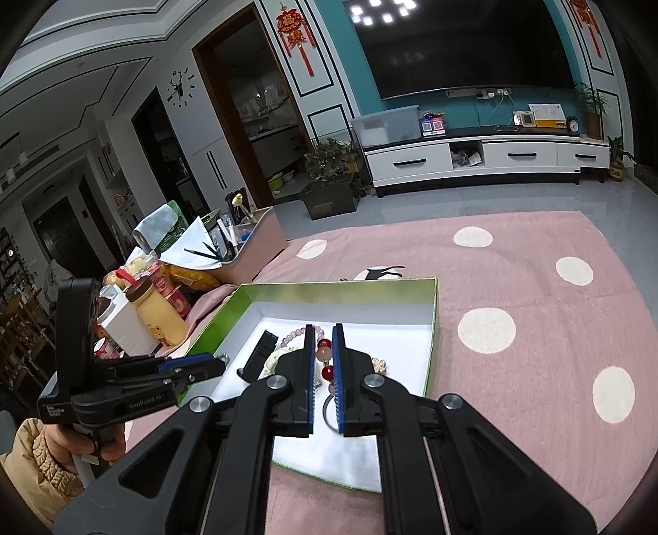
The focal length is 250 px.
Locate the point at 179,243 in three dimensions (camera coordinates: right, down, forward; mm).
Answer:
(-370, -61, 562)

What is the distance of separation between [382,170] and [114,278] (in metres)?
1.713

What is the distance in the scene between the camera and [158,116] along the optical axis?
272.6 centimetres

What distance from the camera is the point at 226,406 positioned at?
0.071m

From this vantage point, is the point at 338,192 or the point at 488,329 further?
the point at 338,192

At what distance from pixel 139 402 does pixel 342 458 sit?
0.180 metres

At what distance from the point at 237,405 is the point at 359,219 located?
1664 millimetres

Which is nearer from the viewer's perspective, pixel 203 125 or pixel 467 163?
pixel 467 163

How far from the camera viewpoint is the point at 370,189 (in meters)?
1.944

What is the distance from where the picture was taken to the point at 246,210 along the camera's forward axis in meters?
0.504

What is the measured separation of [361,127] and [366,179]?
46.7 centimetres

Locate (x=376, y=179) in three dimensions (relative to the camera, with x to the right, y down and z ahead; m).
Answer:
(0.374, -0.649, 1.775)

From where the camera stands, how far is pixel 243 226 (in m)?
0.571

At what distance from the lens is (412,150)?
5.007ft

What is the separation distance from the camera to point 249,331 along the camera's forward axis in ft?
1.231

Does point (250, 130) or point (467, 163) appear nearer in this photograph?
point (467, 163)

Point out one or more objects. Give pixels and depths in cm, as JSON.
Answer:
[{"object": "pink dotted cloth", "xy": [534, 288], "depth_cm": 25.4}, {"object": "TV cabinet", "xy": [485, 157], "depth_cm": 134.0}]

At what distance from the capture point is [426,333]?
27.5 cm
